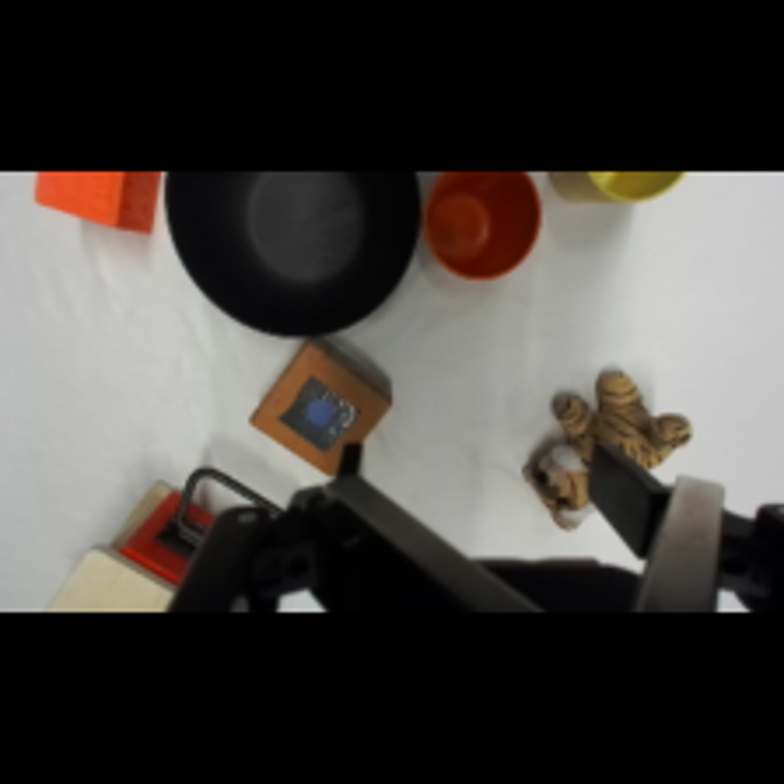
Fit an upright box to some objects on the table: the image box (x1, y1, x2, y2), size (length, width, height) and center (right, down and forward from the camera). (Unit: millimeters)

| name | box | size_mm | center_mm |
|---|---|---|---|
| tiger plush toy | [525, 371, 693, 532] | [134, 82, 74] | [180, 48, 381] |

